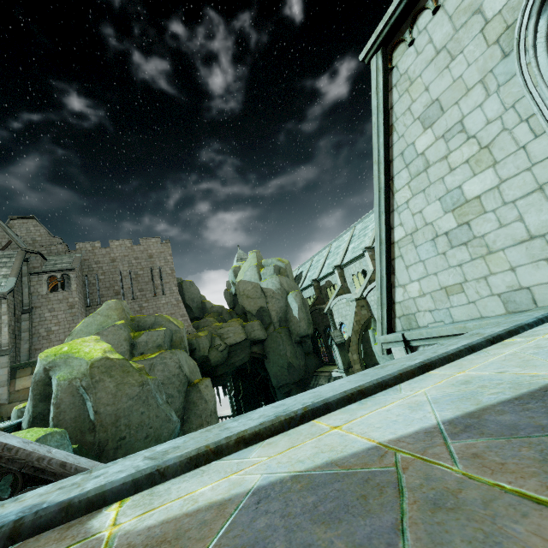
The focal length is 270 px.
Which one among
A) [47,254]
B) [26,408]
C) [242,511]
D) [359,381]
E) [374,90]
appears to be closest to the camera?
[242,511]

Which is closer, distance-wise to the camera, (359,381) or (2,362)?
(359,381)

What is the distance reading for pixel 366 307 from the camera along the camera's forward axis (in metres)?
27.0

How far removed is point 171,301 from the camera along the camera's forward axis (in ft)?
104

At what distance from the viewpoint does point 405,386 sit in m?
2.12

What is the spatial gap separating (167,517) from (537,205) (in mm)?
5504

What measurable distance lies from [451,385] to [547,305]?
3.56m

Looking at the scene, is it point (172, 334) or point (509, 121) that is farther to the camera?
point (172, 334)

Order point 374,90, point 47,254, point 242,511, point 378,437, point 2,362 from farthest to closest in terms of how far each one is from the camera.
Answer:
point 47,254, point 2,362, point 374,90, point 378,437, point 242,511

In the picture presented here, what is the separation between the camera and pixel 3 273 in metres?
23.5

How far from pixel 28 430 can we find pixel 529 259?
1348 cm

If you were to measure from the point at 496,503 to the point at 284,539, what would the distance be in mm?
617

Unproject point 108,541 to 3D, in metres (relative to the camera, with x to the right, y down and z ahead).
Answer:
(-0.65, 1.05, 1.07)

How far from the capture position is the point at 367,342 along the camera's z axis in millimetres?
25719

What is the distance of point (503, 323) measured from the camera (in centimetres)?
347

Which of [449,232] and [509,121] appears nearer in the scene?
[509,121]

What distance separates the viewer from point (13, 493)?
123 inches

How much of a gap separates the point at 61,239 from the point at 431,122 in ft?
138

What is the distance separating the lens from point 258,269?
36344mm

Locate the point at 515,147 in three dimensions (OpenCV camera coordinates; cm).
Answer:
(363, -190, 412)

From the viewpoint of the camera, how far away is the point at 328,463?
48.7 inches

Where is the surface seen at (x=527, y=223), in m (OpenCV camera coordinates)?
(3.80, -0.77, 4.12)

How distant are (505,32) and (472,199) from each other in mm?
2390
